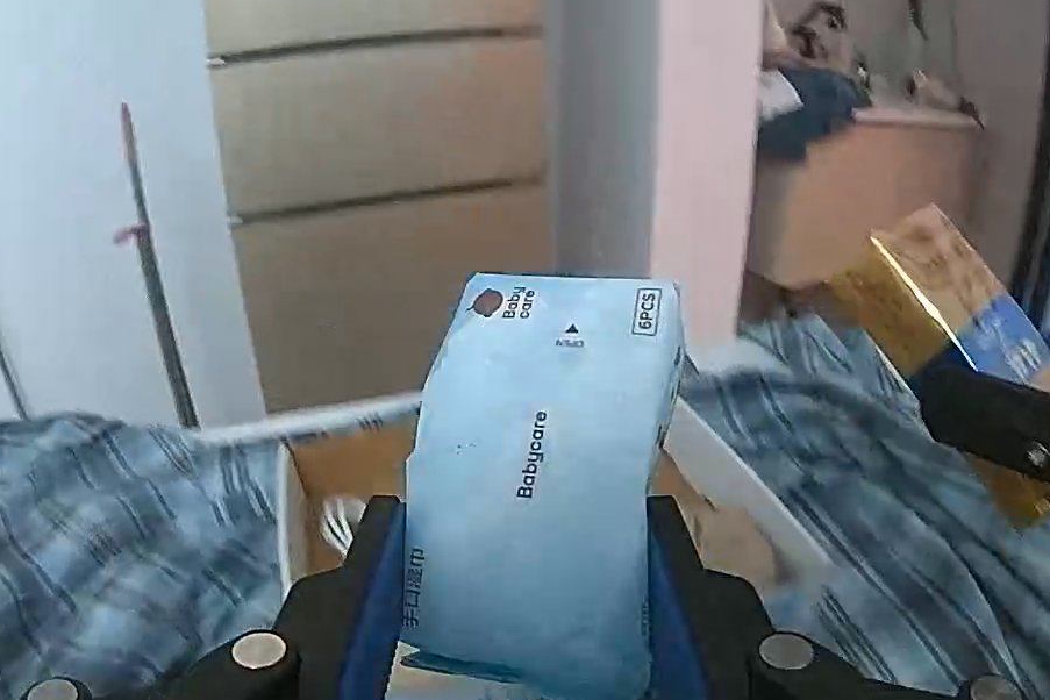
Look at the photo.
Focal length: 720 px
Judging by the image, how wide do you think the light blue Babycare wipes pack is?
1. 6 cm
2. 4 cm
2.
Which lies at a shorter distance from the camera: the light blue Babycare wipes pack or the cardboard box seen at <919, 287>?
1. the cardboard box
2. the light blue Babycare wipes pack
2.
